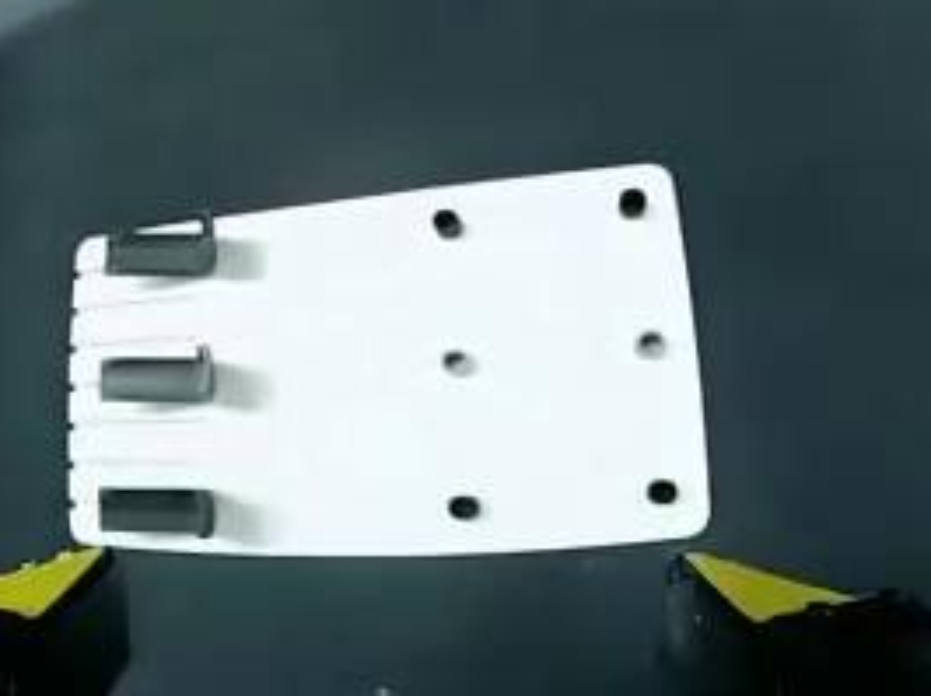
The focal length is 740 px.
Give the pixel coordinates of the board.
column 383, row 358
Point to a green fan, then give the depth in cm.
Green fan not found
